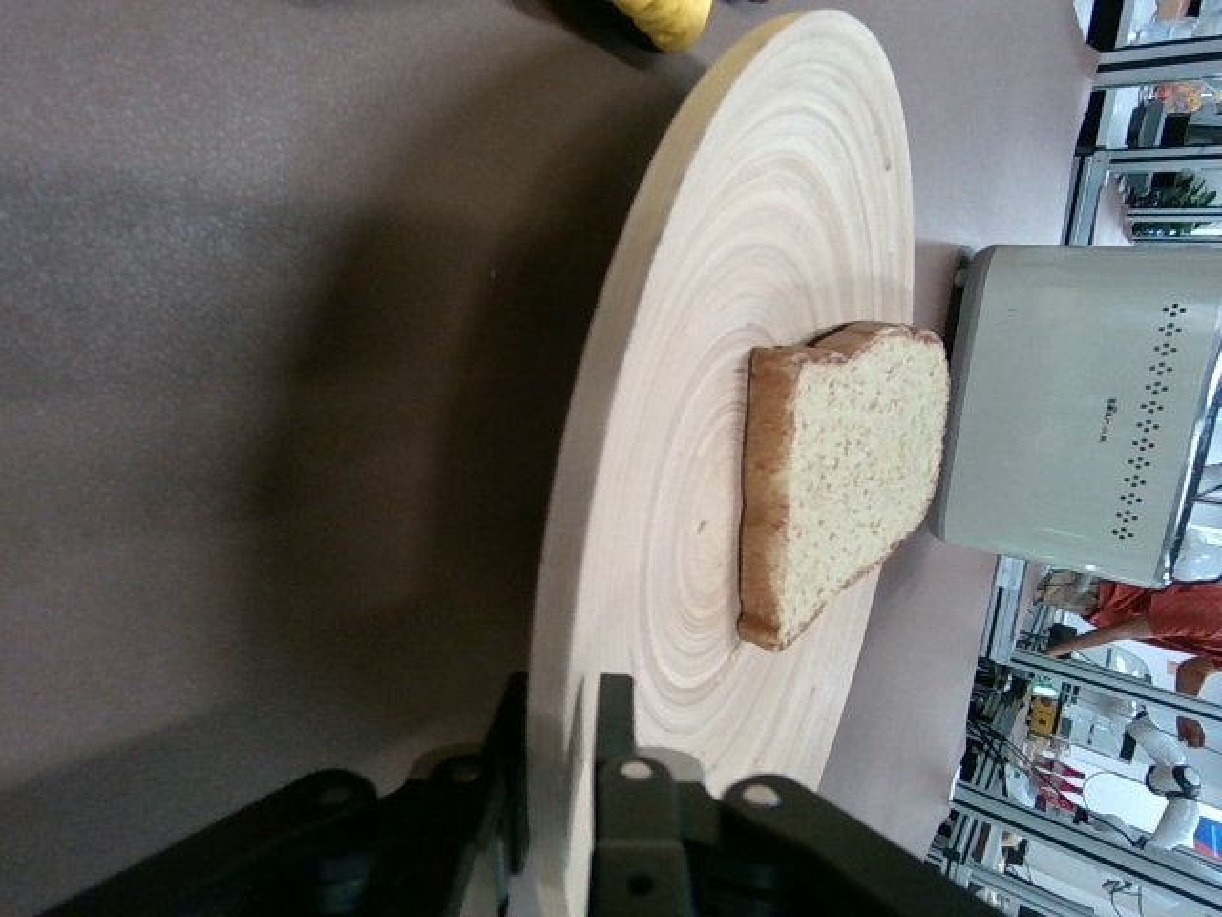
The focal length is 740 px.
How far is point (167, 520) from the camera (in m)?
0.121
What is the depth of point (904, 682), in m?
0.697
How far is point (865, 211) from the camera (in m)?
0.270
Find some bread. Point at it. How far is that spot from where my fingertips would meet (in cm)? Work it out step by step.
Where the fingertips would meet: pixel (570, 746), depth ≈ 16.4 cm
Bread: pixel (846, 411), depth ≈ 27.2 cm
Forward = object depth − fingertip depth = 27.2 − 16.4 = 10.8 cm
Right of the fingertips ≈ 9.5 cm
Down from the fingertips ≈ -8.3 cm
Straight-line distance = √(forward² + right² + down²) = √(10.8² + 9.5² + (-8.3)²) = 16.6 cm
